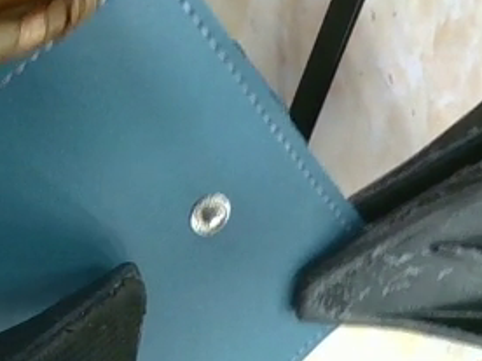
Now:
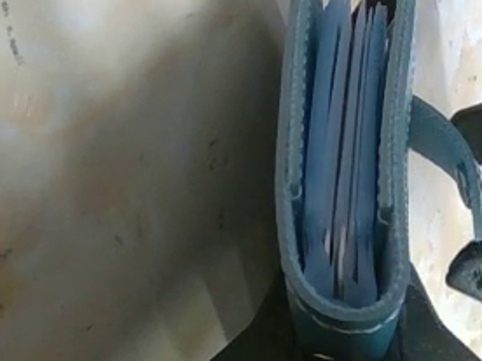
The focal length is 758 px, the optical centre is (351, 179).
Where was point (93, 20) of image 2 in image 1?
hidden
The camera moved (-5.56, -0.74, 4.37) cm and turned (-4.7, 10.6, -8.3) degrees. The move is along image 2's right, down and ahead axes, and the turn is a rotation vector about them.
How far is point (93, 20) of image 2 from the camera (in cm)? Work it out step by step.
Match in image 1: hidden, so can't triangulate
Depth ≈ 10.9 cm
